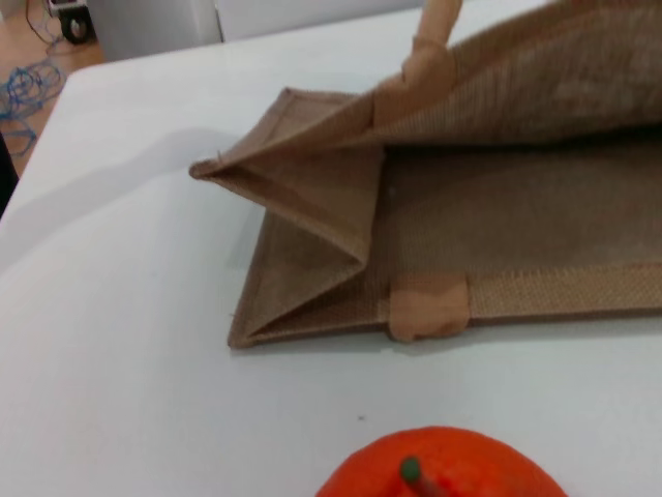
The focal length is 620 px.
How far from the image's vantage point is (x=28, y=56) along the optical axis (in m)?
2.620

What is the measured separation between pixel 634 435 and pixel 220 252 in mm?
257

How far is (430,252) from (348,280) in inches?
1.97

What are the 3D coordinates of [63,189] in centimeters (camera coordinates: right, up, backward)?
(-21.4, 4.7, -49.3)

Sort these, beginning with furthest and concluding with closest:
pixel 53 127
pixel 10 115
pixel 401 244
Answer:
pixel 10 115 → pixel 53 127 → pixel 401 244

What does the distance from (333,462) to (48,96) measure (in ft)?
7.790

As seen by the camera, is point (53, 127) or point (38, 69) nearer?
point (53, 127)

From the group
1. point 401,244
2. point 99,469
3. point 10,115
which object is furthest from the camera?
point 10,115

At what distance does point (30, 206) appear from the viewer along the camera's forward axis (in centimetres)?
48.2

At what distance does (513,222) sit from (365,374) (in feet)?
0.418

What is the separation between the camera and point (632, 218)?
35.0 centimetres

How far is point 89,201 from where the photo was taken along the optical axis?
1.560 feet

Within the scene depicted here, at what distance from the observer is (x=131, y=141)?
545 millimetres

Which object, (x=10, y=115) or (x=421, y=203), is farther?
(x=10, y=115)

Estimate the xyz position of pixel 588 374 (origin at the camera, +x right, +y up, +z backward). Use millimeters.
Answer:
(117, -58, -295)

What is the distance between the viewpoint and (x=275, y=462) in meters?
0.283

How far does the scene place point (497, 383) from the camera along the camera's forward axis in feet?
0.979

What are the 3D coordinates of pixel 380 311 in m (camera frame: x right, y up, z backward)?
(0.022, -0.032, -0.330)

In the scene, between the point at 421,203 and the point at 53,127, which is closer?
the point at 421,203

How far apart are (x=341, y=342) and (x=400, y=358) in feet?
0.110

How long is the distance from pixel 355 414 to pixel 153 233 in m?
0.211

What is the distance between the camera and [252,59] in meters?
0.679

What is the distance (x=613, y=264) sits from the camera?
1.078ft
